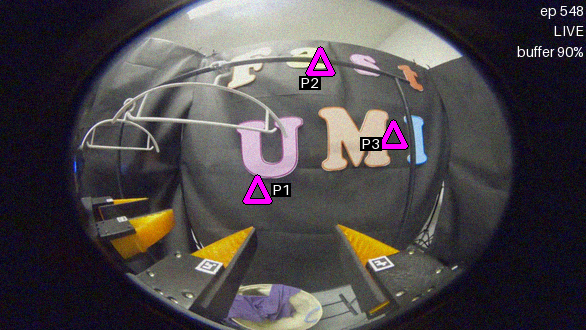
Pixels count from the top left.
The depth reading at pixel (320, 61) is 257 millimeters.
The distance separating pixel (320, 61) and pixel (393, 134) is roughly 533 millimeters.
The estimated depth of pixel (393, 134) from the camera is 574 millimeters.
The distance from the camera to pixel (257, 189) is 629 millimeters.
